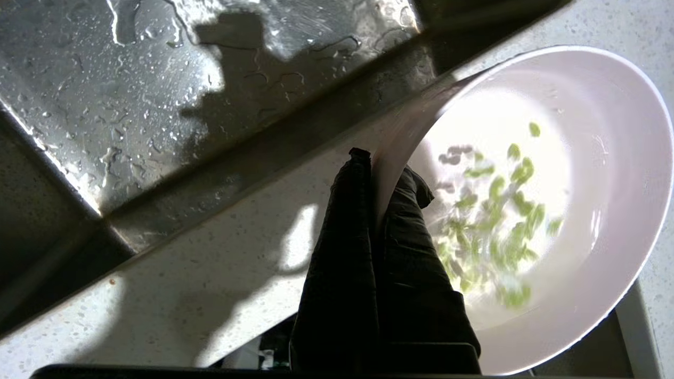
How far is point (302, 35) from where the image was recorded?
420 millimetres

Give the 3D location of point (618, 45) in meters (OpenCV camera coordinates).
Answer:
(0.215, -0.110, 0.268)

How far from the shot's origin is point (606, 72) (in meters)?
0.126

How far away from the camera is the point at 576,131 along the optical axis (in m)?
0.152

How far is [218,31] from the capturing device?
0.399 m

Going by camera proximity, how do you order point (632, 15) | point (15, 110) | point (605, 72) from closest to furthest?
point (605, 72)
point (632, 15)
point (15, 110)

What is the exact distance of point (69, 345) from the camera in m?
0.241

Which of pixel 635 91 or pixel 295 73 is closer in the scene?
pixel 635 91

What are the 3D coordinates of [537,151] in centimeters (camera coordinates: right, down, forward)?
(9.1, -1.7, 15.7)

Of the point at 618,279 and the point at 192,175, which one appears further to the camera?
the point at 192,175

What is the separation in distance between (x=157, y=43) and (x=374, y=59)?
9.93 inches

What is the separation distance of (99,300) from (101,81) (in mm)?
265

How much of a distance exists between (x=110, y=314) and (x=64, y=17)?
1.040 feet

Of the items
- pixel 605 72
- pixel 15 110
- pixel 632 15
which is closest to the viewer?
pixel 605 72

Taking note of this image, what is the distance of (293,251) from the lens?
27.0 centimetres

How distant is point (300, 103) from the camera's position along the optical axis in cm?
43.7

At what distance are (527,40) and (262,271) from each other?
260 millimetres

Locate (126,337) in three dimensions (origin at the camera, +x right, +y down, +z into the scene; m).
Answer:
(-0.153, 0.107, 0.251)

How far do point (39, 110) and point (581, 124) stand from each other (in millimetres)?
491

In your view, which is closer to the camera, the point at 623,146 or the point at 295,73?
the point at 623,146

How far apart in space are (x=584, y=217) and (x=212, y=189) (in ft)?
1.195

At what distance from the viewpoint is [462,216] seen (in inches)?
6.33

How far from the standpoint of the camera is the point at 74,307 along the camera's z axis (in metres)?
0.235
